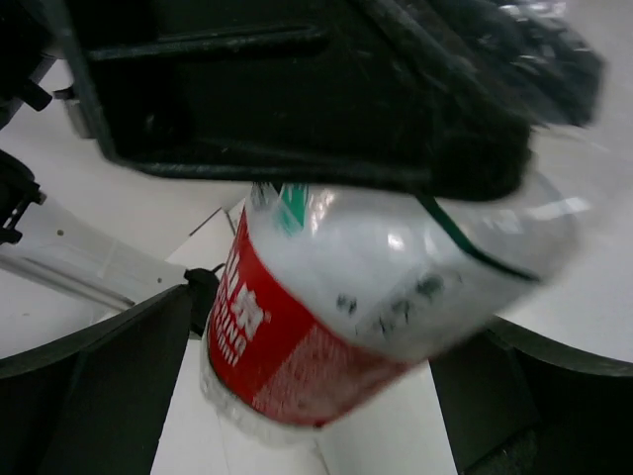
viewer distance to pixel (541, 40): 8.0 centimeters
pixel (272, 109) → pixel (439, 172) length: 3.5 centimeters
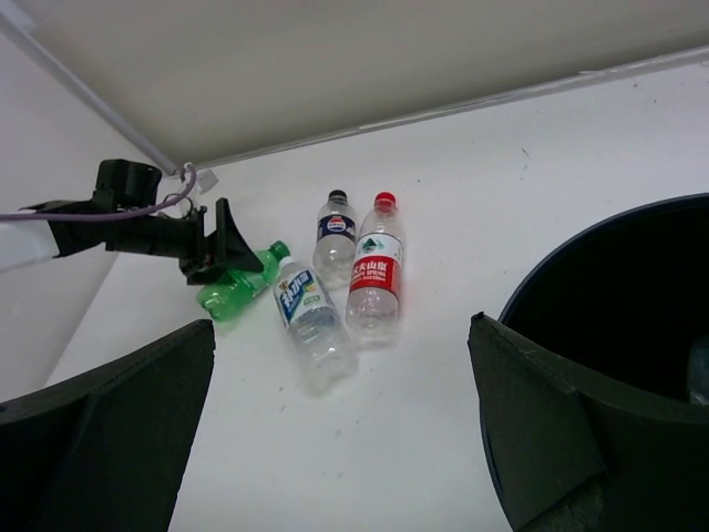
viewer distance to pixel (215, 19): 75.0 centimeters
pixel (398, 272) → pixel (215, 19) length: 56.0 centimeters
